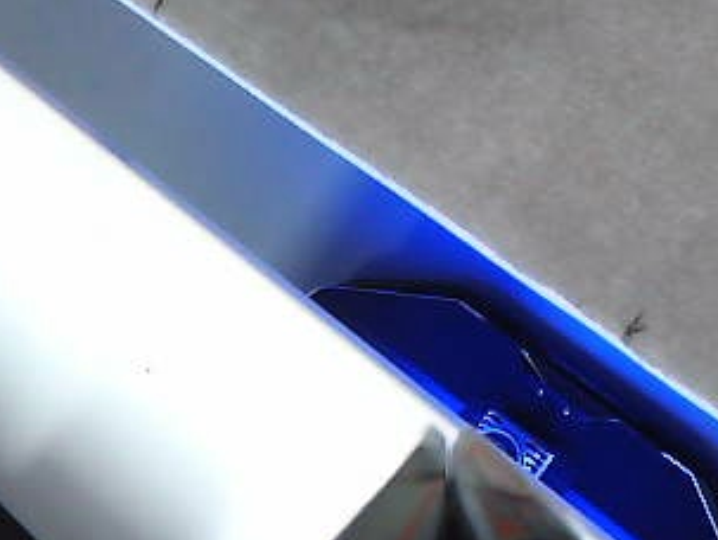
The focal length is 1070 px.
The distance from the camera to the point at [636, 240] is 33.7 cm.
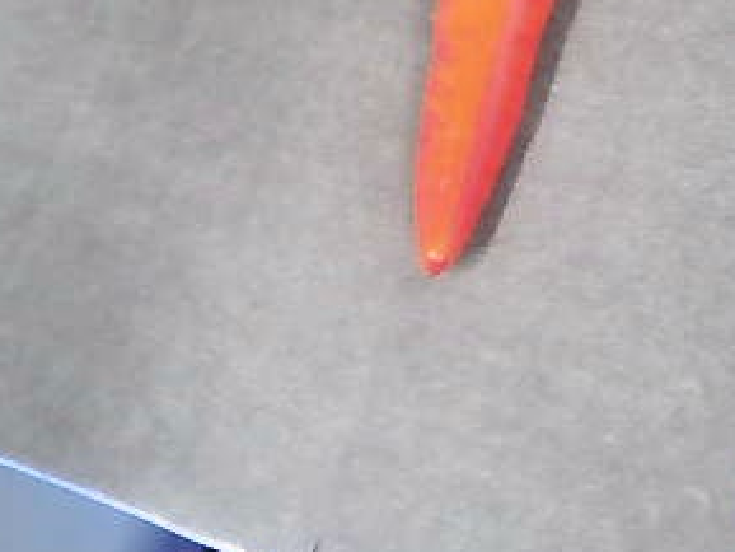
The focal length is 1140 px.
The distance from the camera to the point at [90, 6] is 42.3 cm.
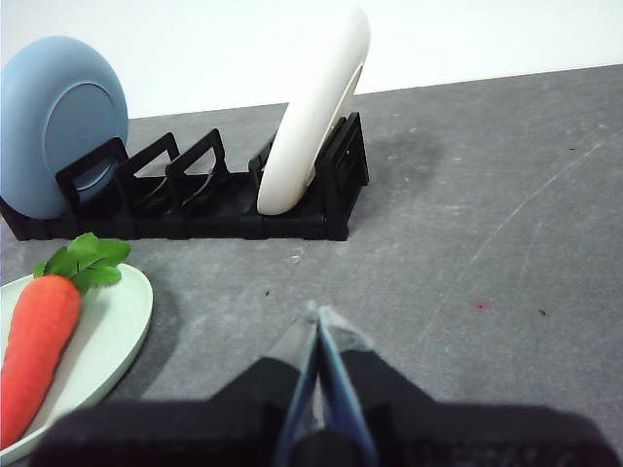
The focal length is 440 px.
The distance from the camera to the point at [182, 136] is 74.7 cm.
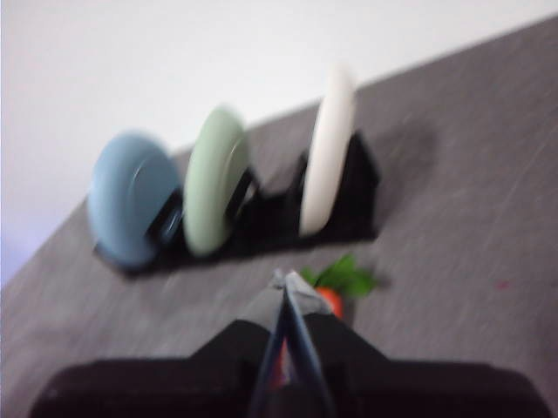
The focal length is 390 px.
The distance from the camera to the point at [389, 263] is 40.5 cm.
